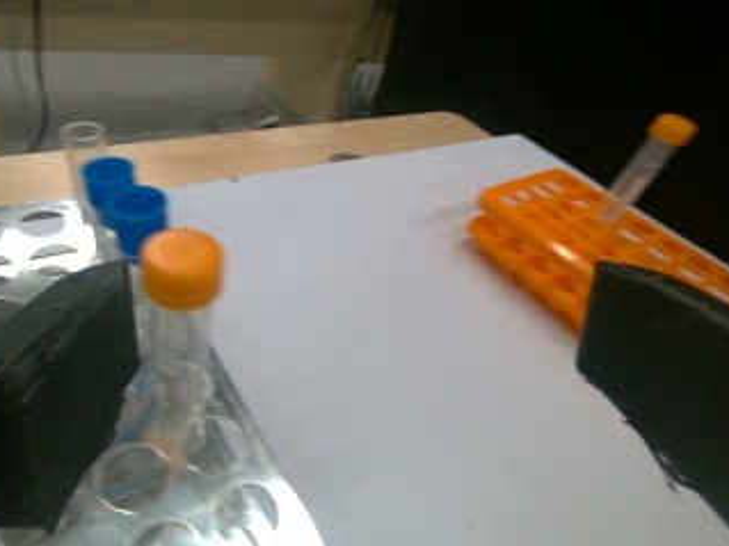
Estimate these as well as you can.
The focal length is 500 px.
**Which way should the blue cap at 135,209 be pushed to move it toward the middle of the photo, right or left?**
right

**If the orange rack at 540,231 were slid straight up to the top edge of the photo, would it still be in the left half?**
no

